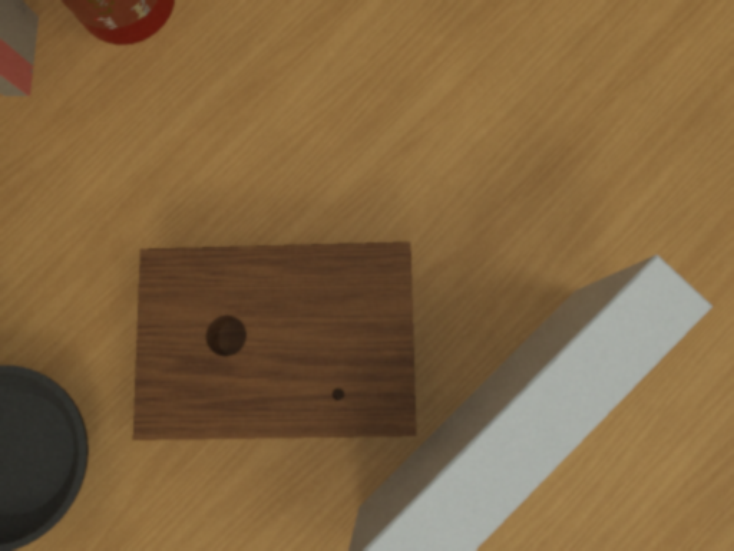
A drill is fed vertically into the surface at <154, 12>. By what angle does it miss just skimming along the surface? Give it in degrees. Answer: Around 1°.
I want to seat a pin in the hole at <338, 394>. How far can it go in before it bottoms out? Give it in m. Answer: Around 0.01 m.
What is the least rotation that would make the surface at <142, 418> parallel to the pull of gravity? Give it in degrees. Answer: Around 89°.
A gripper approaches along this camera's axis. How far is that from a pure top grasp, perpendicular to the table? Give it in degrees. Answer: Around 9°.
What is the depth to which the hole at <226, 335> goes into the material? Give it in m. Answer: Around 0.02 m.
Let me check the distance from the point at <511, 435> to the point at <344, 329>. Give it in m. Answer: Around 0.09 m.
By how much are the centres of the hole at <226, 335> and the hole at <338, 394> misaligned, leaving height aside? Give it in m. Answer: Around 0.05 m.
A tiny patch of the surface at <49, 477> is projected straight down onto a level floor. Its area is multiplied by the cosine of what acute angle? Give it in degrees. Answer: Around 0°.
